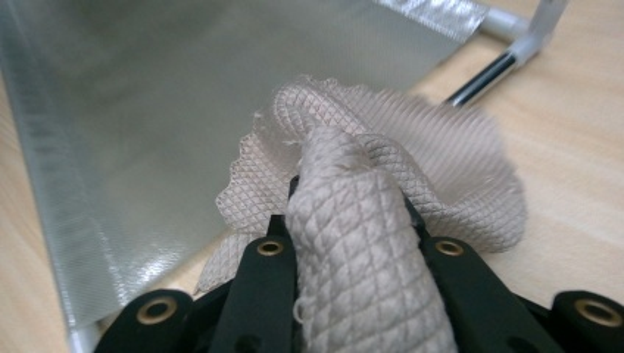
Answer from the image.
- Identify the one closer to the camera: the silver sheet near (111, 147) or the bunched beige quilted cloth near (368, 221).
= bunched beige quilted cloth
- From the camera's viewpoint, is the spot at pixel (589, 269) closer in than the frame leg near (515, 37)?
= yes
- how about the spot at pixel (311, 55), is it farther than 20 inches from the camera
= no
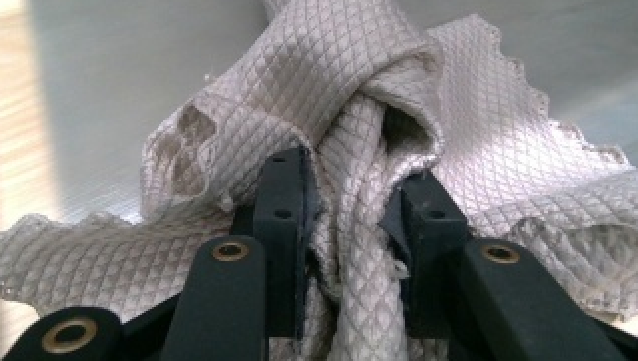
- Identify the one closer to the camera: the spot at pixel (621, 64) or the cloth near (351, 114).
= cloth near (351, 114)
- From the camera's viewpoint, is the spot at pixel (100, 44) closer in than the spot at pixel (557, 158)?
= no
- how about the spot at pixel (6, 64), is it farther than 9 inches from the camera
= no
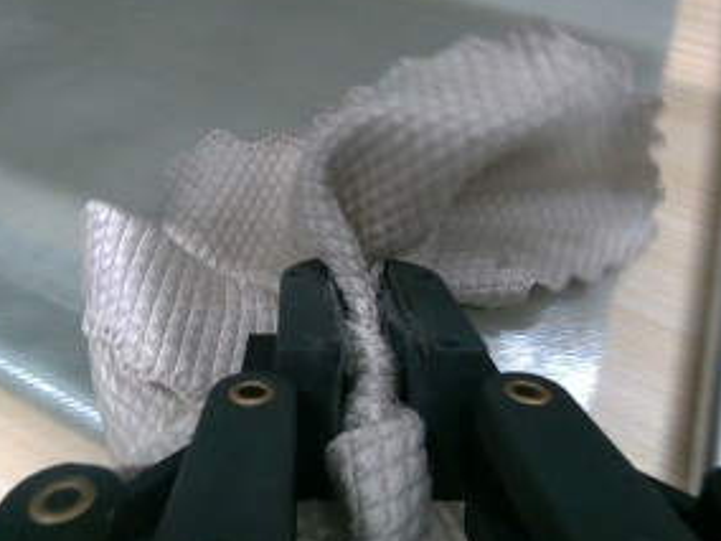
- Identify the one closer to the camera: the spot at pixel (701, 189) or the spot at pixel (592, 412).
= spot at pixel (592, 412)
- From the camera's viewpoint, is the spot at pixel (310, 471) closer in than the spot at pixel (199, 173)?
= yes
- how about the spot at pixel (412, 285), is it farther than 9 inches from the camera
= no
